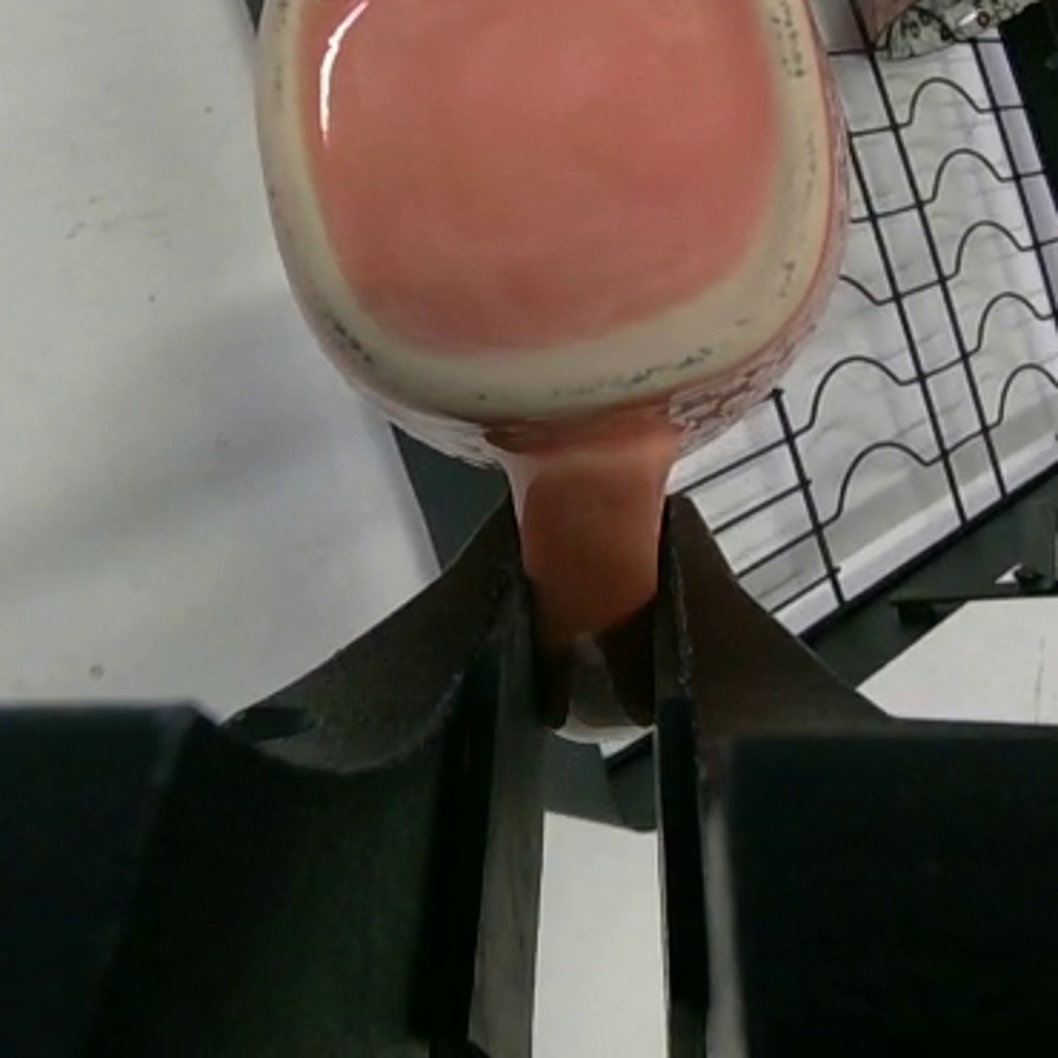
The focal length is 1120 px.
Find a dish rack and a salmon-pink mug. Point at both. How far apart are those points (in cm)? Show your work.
Dish rack: pixel (1016, 356), depth: about 53.3 cm
Salmon-pink mug: pixel (553, 115), depth: about 8.6 cm
Gap in the image plane: about 18.1 cm
Depth gap = 53.3 - 8.6 = 44.7 cm
Distance = sqrt(gap in the image plane^2 + depth gap^2) = sqrt(18.1^2 + 44.7^2) = 48.2 cm
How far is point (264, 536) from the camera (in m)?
0.305
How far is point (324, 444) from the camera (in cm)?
32.0
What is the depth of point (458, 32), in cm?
8.6
